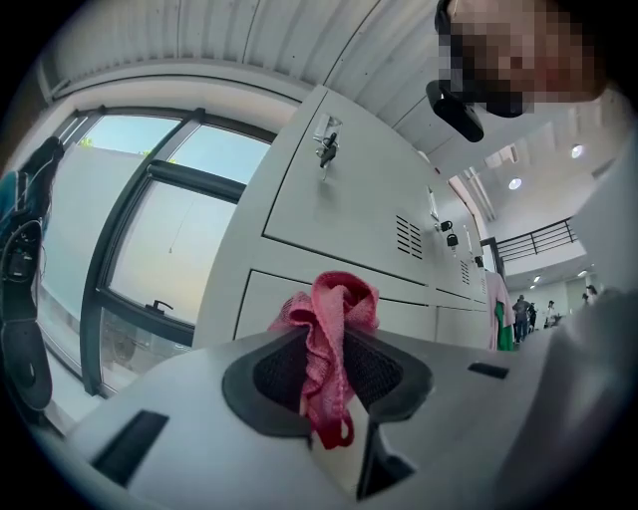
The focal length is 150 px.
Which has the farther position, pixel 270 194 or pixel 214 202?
pixel 214 202

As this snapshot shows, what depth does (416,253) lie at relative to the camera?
0.732 ft

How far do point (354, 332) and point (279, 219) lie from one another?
11.3 cm

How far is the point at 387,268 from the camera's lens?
7.24 inches

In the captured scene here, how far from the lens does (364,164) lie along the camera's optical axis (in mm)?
221

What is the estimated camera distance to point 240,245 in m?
0.117

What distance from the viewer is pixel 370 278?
16.7 centimetres

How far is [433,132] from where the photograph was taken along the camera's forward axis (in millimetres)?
1022

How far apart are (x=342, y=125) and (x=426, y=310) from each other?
1.177ft

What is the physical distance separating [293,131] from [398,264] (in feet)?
0.777

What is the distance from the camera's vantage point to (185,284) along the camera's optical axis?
1.931 ft

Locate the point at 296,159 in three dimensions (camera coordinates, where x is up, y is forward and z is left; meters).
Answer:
(0.113, 0.164, 0.030)

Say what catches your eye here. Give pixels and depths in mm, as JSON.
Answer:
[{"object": "cloth", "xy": [329, 324], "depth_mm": 91}]

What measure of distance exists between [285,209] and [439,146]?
1.900 meters

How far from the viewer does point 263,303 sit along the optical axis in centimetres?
11.4

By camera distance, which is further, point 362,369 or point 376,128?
point 376,128

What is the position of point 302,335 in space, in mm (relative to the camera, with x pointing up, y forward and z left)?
(-49, 83, 11)

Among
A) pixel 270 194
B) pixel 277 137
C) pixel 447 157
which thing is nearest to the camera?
pixel 270 194
